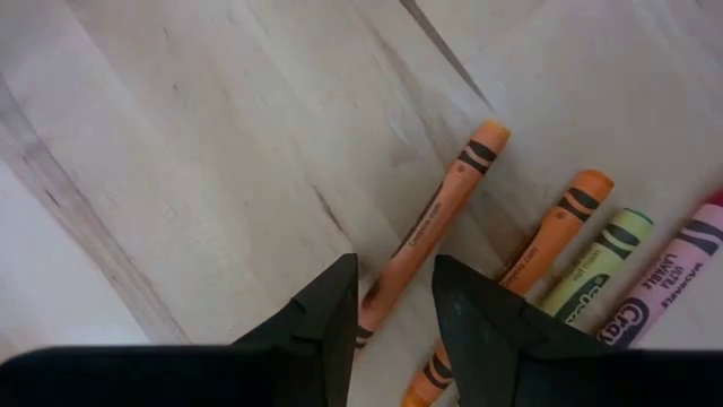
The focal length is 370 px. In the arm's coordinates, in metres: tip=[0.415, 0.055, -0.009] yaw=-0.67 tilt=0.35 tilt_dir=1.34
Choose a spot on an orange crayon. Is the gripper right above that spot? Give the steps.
Orange crayon: at (429, 236)
Going straight down, the gripper lands at: (398, 270)
Offset right in the picture ≈ 0.009 m
Offset up in the picture ≈ 0.011 m
Picture right, in the arm's axes = (cos(yaw), sin(yaw)) = (cos(-0.67), sin(-0.67)) = (0.784, -0.621)
Picture up, in the arm's axes = (-sin(yaw), cos(yaw)) = (0.621, 0.784)
Move = offset right × picture right + offset up × picture up = 0.009 × (0.784, -0.621) + 0.011 × (0.621, 0.784) = (0.014, 0.003) m
Goal = tip + move = (0.415, 0.055) + (0.014, 0.003) = (0.429, 0.058) m
Length of the move = √(0.014² + 0.003²) = 0.014 m
Lined up (within 0.02 m)? 0.014 < 0.02, so yes
